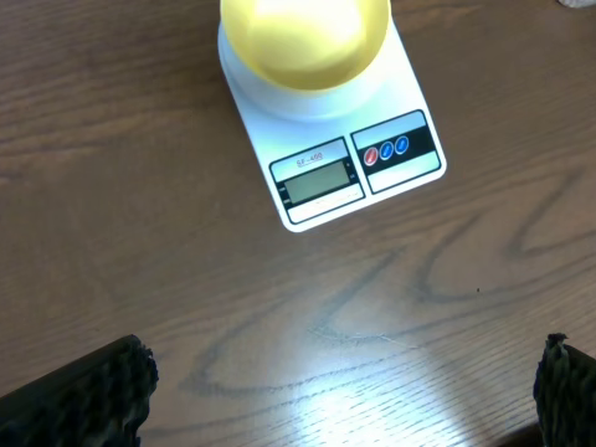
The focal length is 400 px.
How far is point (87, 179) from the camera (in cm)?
33.6
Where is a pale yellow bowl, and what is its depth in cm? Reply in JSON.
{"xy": [309, 42], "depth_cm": 32.1}
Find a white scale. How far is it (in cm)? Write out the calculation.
Position in the image: (344, 140)
Edge pixels: (249, 134), (412, 71)
Span in pixels = sqrt((412 - 249)**2 + (134 - 71)**2) = 175 px
Real span ~ 15.0 cm
Distance = focal length * real span / span in pixels = 400 * 15.0 / 175 = 34.3 cm
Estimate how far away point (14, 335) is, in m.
0.324
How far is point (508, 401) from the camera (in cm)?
36.5
